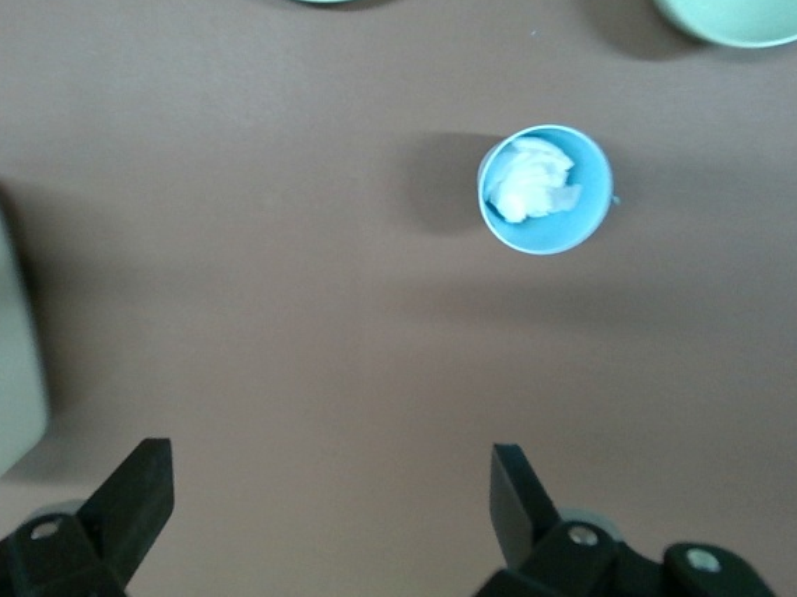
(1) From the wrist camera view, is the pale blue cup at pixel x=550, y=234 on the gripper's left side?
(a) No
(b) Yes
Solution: a
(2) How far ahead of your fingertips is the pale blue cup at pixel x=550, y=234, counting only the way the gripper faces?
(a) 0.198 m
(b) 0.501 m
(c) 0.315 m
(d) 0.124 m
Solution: a
